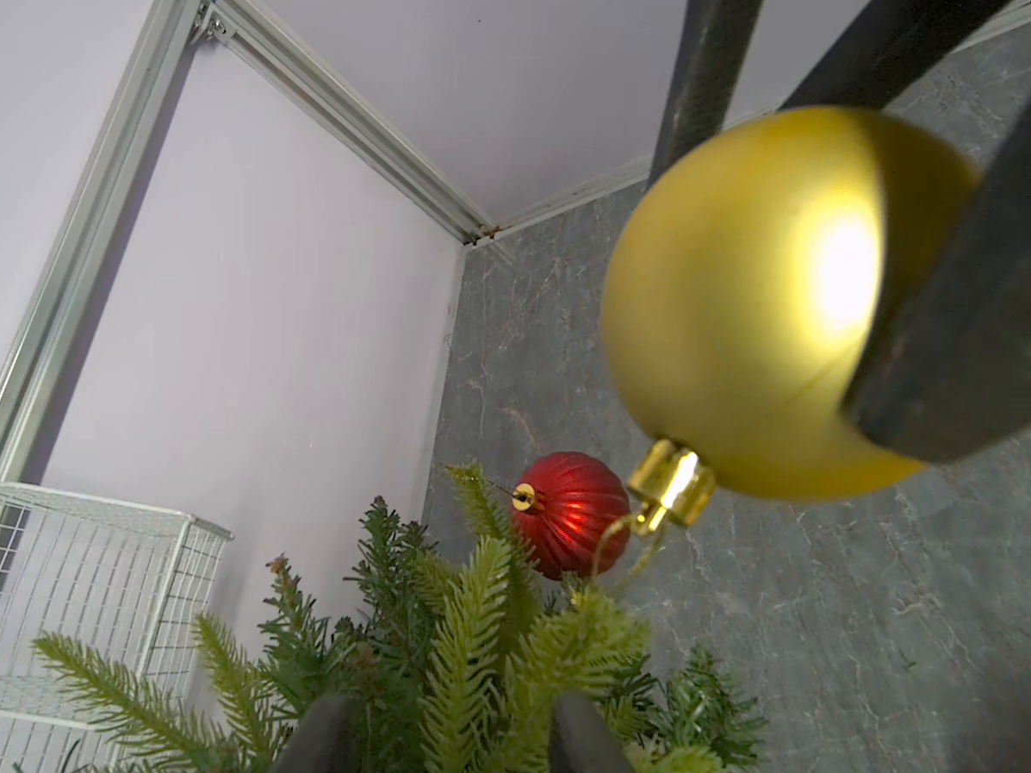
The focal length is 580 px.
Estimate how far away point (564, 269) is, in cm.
62.8
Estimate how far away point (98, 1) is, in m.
0.496
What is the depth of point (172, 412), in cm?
50.7
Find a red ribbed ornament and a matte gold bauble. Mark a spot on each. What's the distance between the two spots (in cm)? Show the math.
Red ribbed ornament: at (571, 501), depth: about 25.9 cm
Matte gold bauble: at (778, 246), depth: about 7.3 cm
Offset in the image plane: about 6.3 cm
Depth offset = 25.9 - 7.3 = 18.6 cm
Straight-line distance = sqrt(offset in the image plane^2 + depth offset^2) = sqrt(6.3^2 + 18.6^2) = 19.6 cm
